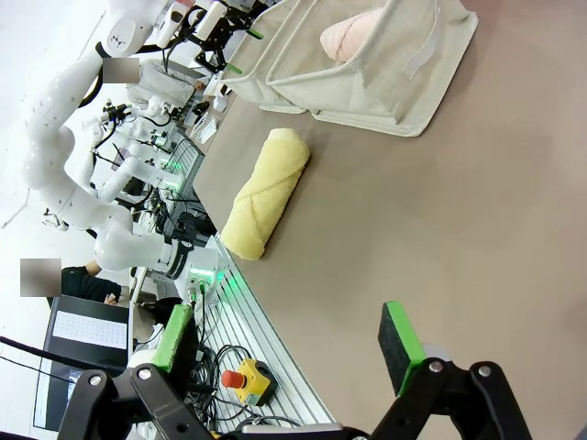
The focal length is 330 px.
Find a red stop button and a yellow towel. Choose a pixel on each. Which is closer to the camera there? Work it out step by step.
Red stop button: pixel (249, 381), depth: about 62.5 cm
Yellow towel: pixel (266, 192), depth: about 52.7 cm
Comparison: 52.7 < 62.5
Answer: yellow towel
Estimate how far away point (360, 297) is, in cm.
36.6
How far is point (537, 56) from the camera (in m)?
0.256
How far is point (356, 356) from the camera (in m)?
0.338
